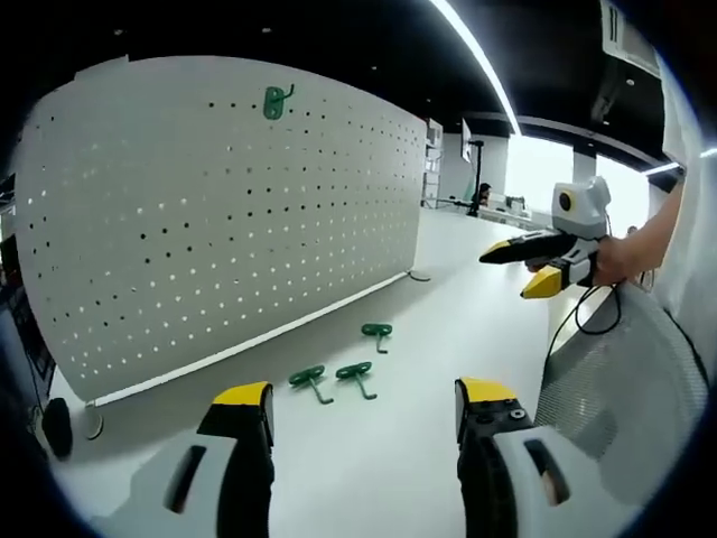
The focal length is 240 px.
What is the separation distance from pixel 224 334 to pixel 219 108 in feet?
0.890

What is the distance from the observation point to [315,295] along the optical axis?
36.7 centimetres

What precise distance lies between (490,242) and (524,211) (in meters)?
2.928

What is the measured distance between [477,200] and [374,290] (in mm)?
2032

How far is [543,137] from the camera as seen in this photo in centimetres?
338.0

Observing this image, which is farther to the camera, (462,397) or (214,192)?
(214,192)

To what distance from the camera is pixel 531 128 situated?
132.46 inches

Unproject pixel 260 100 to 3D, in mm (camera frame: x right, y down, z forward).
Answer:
(-117, -199, 199)

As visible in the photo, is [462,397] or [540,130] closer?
[462,397]

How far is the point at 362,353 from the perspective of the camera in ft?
1.011

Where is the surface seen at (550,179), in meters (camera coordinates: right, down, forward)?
(4.050, -2.025, 3.587)

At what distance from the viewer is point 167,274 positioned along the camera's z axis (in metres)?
0.189

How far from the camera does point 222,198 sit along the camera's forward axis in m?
0.216

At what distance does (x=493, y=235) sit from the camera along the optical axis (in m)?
1.142

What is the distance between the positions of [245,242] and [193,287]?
8.3 centimetres

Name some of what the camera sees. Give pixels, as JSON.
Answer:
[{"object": "long strip light", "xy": [482, 62]}]

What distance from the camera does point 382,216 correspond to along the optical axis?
0.435 metres

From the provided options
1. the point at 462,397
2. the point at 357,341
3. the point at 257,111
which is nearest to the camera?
the point at 462,397
